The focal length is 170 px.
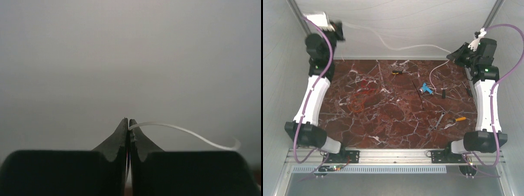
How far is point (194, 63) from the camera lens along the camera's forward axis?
45.6 cm

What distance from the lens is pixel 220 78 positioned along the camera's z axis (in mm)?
496

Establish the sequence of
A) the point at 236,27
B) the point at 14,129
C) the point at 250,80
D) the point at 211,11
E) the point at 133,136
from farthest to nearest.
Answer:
the point at 250,80
the point at 14,129
the point at 236,27
the point at 211,11
the point at 133,136

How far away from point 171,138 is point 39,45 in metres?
0.485

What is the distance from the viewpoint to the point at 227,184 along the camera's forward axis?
33mm

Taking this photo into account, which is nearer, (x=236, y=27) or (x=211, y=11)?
(x=211, y=11)

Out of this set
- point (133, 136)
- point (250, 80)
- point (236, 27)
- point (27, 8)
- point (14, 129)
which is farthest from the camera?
point (250, 80)

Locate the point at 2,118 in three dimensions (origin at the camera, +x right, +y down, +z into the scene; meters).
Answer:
(-0.344, 0.056, 0.444)

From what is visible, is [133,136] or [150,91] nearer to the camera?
[133,136]

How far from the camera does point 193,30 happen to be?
40.7 centimetres

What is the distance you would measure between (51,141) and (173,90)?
1.314 ft

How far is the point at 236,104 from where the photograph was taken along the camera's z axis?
564mm

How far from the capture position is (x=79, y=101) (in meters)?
0.456

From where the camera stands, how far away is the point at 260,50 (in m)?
0.468

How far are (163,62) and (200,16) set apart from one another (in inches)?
5.17

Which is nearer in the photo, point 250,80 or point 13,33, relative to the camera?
point 13,33

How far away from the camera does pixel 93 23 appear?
36.2 cm

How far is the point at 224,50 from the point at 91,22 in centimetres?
34.6

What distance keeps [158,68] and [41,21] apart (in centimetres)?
28.4

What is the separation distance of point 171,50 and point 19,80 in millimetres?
376

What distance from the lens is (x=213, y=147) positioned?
0.667 metres

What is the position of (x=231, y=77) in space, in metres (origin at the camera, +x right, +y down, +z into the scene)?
(0.300, -0.061, 0.500)

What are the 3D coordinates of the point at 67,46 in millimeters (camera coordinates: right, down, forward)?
(-141, -115, 378)
